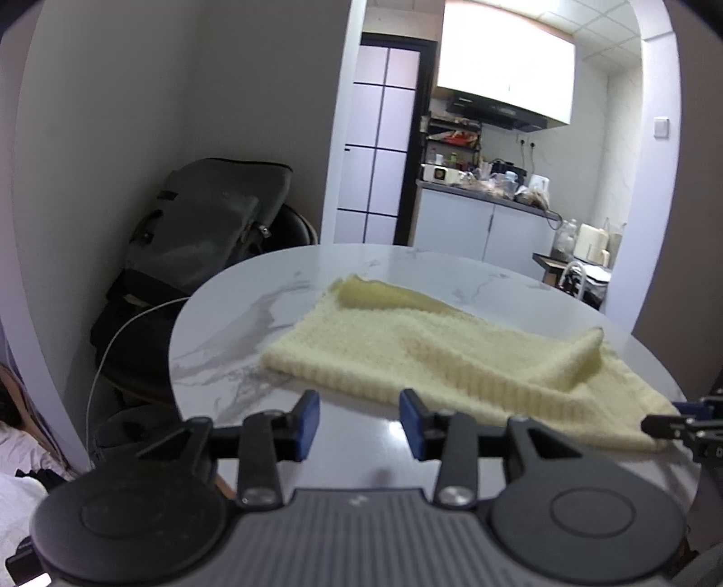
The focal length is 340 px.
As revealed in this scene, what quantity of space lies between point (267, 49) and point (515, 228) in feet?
5.876

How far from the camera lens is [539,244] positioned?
6.378 feet

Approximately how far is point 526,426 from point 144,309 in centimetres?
75.7

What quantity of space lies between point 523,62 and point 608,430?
2423mm

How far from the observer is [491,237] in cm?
199.4

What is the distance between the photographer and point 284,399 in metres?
0.190

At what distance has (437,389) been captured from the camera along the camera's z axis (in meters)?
0.201

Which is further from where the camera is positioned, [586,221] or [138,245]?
[586,221]

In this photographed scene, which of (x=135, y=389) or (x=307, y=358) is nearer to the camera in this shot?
(x=307, y=358)

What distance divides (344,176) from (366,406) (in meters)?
2.538

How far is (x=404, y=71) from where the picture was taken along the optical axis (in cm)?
202.1

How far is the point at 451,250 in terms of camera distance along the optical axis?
2082 millimetres

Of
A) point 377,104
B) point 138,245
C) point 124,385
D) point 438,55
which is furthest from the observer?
point 377,104

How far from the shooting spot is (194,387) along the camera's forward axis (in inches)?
7.27

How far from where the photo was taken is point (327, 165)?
83.8cm

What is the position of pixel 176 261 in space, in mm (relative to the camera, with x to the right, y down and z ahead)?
(-393, -124, 640)

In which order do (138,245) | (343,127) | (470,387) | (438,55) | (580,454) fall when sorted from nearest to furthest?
(580,454), (470,387), (138,245), (343,127), (438,55)

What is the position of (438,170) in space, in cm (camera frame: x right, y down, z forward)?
(50.4, -93.4, 191.8)

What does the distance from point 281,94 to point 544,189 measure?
76.12 inches

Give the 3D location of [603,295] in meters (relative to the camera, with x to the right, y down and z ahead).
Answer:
(1.020, -0.094, 1.115)

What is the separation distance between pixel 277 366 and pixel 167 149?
35.12 inches

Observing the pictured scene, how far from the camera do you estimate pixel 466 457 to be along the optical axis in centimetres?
7.4
